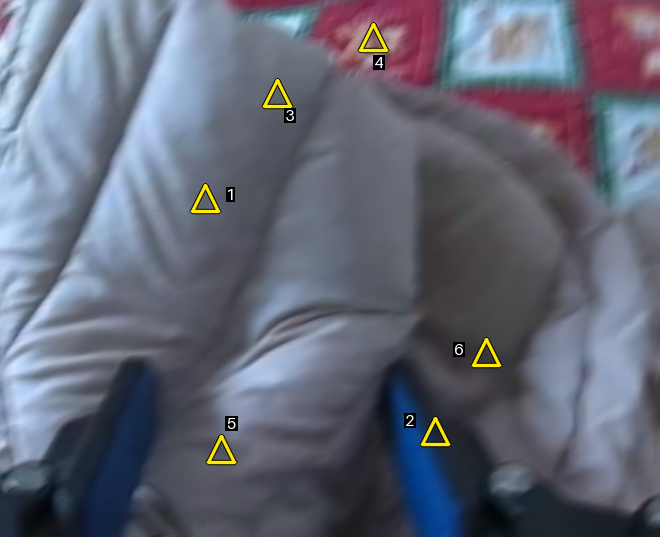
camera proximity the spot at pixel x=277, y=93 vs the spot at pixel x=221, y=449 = The spot at pixel x=221, y=449
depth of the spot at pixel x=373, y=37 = 14 inches
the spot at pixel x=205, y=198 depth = 5 inches
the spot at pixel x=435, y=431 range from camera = 4 inches
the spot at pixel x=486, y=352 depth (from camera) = 6 inches
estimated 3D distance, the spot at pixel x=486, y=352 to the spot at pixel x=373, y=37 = 11 inches
